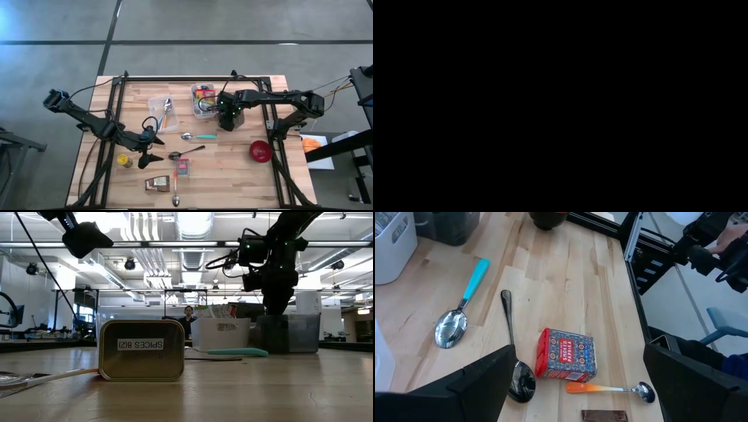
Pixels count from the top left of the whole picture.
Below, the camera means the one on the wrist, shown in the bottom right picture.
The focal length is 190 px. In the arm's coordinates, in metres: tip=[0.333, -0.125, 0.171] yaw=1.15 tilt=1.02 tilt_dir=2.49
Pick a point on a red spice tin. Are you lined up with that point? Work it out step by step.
Red spice tin: at (567, 354)
Where the gripper would land if lowered vertically: (522, 410)
Offset right in the image ≈ 0.047 m
Offset up in the image ≈ 0.070 m
Image right, in the arm's axes = (cos(yaw), sin(yaw)) = (cos(1.15), sin(1.15)) = (0.408, 0.913)
Image up, in the arm's axes = (-sin(yaw), cos(yaw)) = (-0.913, 0.408)
Move = offset right × image right + offset up × image up = 0.047 × (0.408, 0.913) + 0.070 × (-0.913, 0.408) = (-0.045, 0.071) m
Goal = tip + move = (0.333, -0.125) + (-0.045, 0.071) = (0.288, -0.054) m
Length of the move = √((-0.045)² + 0.071²) = 0.084 m
Lined up (within 0.02 m)? 0.084 ≥ 0.02, so no
